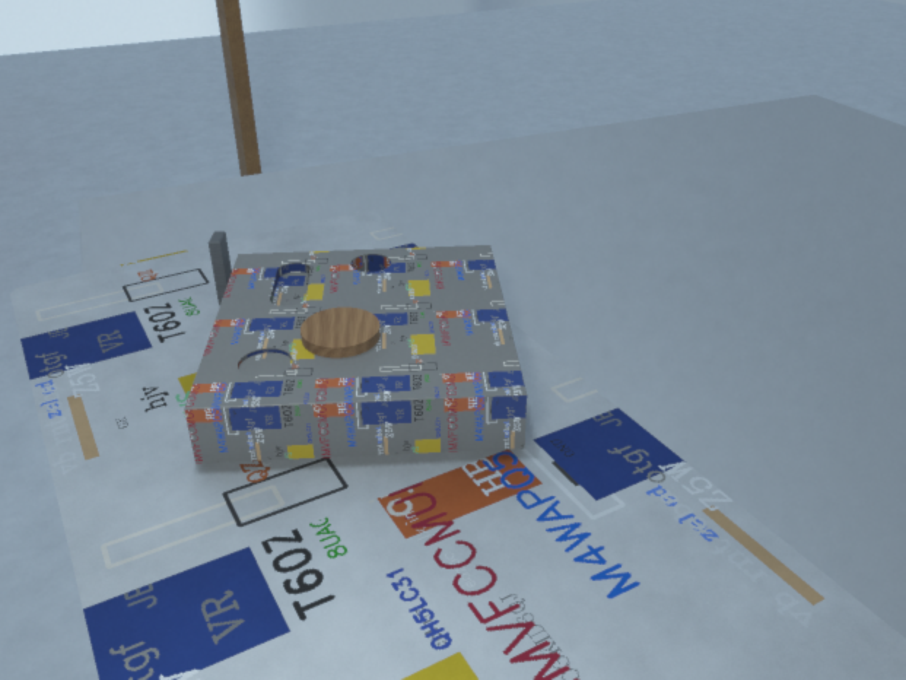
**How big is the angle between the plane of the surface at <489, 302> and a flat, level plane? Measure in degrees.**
about 0 degrees

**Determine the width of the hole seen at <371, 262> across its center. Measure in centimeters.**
about 3.3 cm

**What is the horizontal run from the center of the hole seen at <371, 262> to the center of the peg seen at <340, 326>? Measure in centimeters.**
about 11.4 cm

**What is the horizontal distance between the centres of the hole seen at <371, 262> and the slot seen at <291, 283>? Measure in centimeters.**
about 6.8 cm

